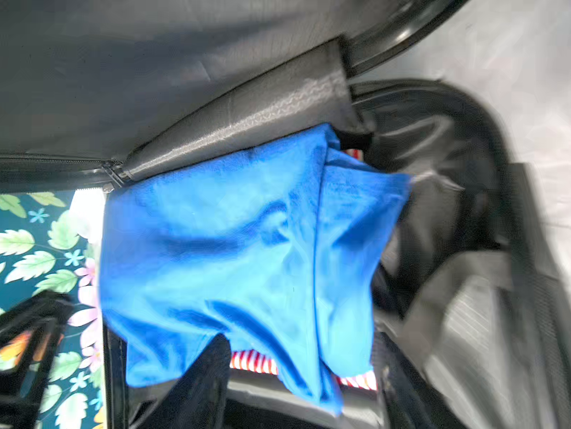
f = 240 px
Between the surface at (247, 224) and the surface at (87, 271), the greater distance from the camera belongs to the surface at (87, 271).
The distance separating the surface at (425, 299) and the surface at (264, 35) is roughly 16.9 cm.
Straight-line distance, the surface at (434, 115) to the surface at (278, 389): 27.2 cm.
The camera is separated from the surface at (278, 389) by 25.7 cm.
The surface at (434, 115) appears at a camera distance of 13.2 cm.
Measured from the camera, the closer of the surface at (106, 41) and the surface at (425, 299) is the surface at (106, 41).
